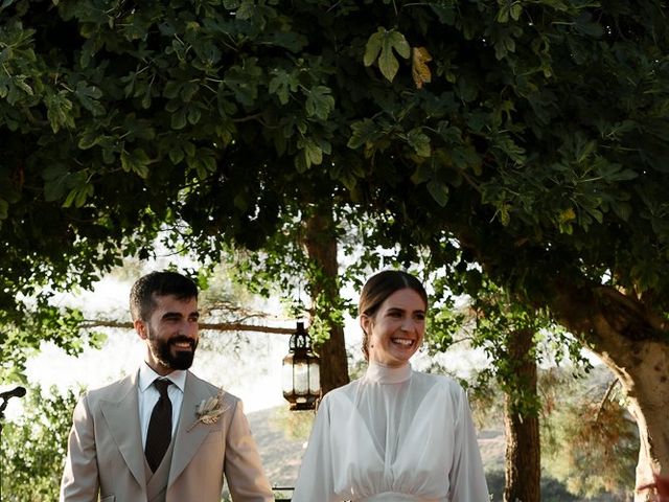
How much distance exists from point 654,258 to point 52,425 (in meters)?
11.2

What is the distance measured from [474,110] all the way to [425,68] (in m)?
0.50

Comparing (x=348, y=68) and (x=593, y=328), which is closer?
(x=348, y=68)

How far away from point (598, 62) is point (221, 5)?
2244mm

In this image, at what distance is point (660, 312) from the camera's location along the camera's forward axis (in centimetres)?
1037

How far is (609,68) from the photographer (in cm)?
710

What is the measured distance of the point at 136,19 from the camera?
589 centimetres

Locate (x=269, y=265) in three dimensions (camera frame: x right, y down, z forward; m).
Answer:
(-0.67, 0.15, 13.30)

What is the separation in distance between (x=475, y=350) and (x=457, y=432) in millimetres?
13646

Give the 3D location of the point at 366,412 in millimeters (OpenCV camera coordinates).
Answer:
(133, 674, 5375)

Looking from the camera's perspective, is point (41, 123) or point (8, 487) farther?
point (8, 487)

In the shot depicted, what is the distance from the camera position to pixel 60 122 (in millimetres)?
5785

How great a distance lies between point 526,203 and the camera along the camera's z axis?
627 cm

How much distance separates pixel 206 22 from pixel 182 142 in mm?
685

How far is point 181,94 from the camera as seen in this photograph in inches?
228

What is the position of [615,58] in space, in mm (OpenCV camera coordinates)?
(1568, -1077, 7199)

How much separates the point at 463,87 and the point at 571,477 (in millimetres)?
17334

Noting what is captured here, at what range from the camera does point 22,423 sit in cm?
1866

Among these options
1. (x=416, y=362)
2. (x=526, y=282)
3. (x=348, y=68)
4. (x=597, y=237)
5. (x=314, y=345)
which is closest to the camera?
(x=348, y=68)

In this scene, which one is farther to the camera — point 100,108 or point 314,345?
point 314,345

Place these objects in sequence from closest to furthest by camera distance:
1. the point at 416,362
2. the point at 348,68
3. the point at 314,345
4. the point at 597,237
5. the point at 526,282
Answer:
the point at 348,68
the point at 597,237
the point at 526,282
the point at 314,345
the point at 416,362

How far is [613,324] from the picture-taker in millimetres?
10625

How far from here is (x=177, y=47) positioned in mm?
5777
